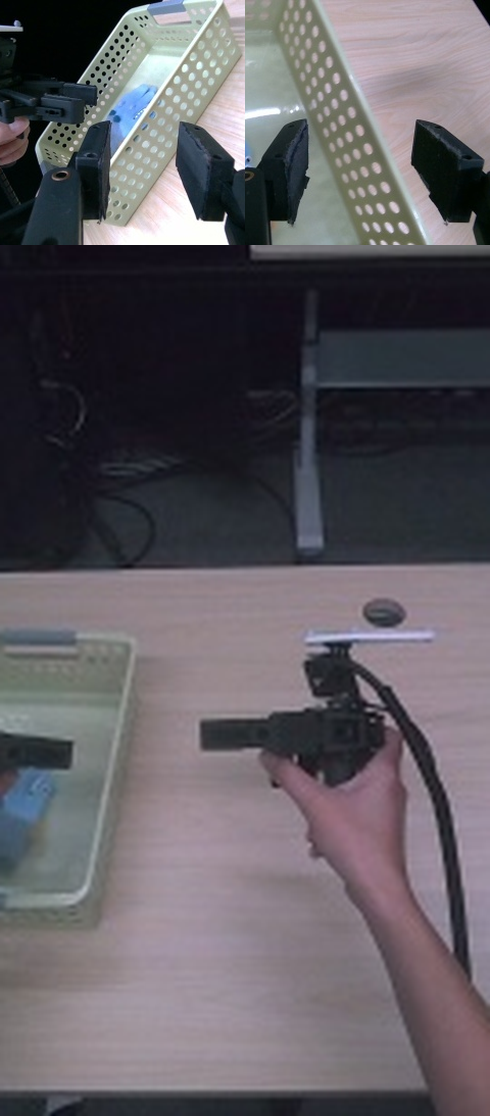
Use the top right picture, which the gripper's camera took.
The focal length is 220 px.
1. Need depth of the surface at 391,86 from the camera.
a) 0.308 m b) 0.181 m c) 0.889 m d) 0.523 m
a
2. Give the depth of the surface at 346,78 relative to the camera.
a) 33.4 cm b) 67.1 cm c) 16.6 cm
c
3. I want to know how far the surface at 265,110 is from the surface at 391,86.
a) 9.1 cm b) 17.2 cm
b
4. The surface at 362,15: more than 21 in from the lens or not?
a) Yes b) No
b
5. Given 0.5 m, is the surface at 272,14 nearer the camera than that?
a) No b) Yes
b
